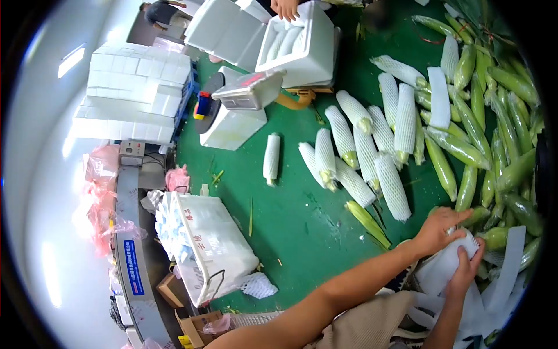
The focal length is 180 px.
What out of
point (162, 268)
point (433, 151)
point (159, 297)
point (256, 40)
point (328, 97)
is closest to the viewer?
point (433, 151)

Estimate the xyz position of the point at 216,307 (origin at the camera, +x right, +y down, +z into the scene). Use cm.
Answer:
(-58.5, 127.8, 130.1)

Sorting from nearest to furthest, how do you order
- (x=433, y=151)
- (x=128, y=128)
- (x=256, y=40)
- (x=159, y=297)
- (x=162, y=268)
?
1. (x=433, y=151)
2. (x=256, y=40)
3. (x=159, y=297)
4. (x=162, y=268)
5. (x=128, y=128)

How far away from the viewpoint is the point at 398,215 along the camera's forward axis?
0.451 metres

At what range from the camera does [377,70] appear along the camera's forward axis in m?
0.560

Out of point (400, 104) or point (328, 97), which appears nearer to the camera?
point (400, 104)

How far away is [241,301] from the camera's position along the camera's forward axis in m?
1.028

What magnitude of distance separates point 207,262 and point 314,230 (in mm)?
507

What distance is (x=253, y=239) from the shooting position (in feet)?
3.195

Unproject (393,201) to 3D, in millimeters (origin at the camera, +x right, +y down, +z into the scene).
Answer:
(353, 82, 455)

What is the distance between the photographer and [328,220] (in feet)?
2.232

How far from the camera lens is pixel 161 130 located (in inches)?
78.12

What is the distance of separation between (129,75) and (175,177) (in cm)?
153.1

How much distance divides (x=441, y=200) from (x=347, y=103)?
47.8 cm

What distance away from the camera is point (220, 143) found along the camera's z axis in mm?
1007

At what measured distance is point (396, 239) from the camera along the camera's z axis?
47.4cm

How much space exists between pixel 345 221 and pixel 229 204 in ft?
2.672

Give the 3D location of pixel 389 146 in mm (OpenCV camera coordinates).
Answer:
(354, -89, 477)

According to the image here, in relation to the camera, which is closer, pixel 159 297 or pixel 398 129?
pixel 398 129

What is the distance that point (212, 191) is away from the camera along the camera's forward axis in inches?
53.72

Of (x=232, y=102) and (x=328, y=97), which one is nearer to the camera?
(x=232, y=102)

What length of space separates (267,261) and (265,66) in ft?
3.051

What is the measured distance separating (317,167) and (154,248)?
74.35 inches
